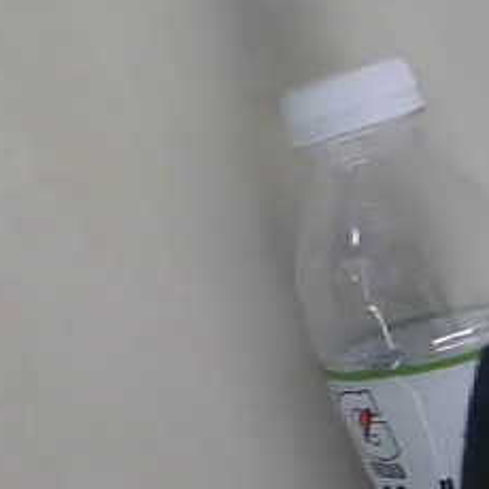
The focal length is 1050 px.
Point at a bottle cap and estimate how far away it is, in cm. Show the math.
Pixel: (343, 103)
Endpoints: (285, 123), (415, 81)
Apparent span = √((415 - 285)² + (123 - 81)²) = 137 px
Physical span ≈ 4.1 cm
Distance = focal length · physical span / apparent span = 1050 · 4.1 / 137 = 31.4 cm
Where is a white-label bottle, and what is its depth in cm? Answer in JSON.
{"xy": [413, 273], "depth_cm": 30.2}
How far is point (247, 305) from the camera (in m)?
0.360
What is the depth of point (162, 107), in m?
0.364
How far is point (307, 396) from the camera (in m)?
0.359
